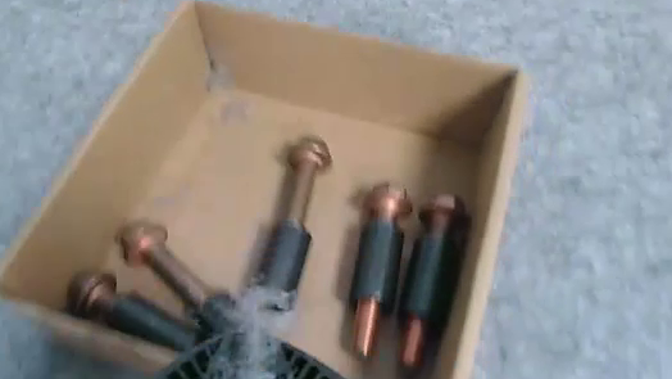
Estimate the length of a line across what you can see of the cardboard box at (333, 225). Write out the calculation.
Actual size ~ 15.3 cm
Edge pixels: (69, 164), (494, 263)
Size in pixels = sqrt((494 - 69)**2 + (263 - 164)**2) = 436 px
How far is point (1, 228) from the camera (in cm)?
26.1
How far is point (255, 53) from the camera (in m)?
0.27
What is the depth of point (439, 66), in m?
0.24
